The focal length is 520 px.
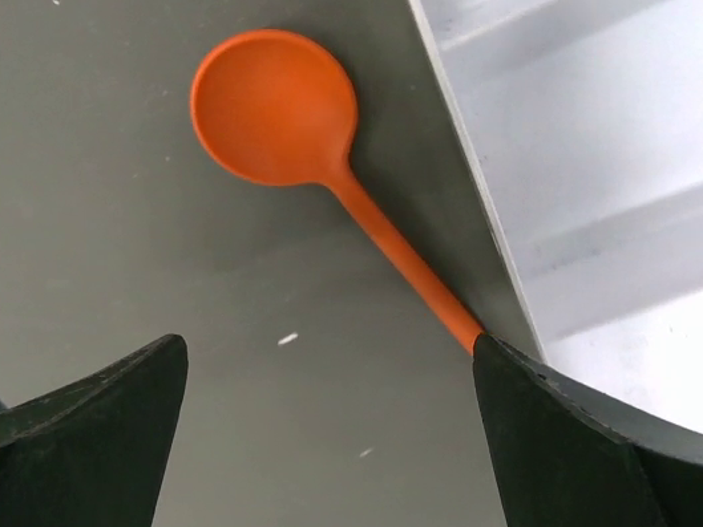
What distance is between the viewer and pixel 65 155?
0.153 meters

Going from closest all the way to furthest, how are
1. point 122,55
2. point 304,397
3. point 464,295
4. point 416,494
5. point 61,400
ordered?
point 61,400 → point 122,55 → point 464,295 → point 304,397 → point 416,494

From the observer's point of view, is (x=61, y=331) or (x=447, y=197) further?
(x=61, y=331)

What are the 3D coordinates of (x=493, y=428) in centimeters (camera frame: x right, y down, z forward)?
(3.6, 4.1, 13.0)

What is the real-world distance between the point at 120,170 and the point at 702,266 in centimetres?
18.1

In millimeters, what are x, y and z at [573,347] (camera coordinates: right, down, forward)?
(76, 29, 179)

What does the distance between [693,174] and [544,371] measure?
0.268 ft

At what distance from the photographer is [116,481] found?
10.0cm

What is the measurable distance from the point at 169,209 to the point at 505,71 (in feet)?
0.345

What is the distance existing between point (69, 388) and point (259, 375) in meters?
0.095

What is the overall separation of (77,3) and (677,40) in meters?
0.154

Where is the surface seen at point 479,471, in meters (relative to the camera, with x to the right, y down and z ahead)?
(0.052, 0.085, 0.211)

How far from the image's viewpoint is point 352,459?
21.0cm

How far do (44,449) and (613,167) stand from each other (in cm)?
15.1

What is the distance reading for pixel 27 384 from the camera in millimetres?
194

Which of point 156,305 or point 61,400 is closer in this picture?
point 61,400

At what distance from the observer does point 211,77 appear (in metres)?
0.129

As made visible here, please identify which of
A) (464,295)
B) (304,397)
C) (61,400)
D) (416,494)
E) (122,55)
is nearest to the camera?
(61,400)

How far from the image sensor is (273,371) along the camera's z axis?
18.9 cm

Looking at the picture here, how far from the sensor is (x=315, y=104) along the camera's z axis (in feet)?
0.454

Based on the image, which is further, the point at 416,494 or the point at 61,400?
the point at 416,494

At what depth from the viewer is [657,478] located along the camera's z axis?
6.5 cm

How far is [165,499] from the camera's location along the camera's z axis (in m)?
0.224
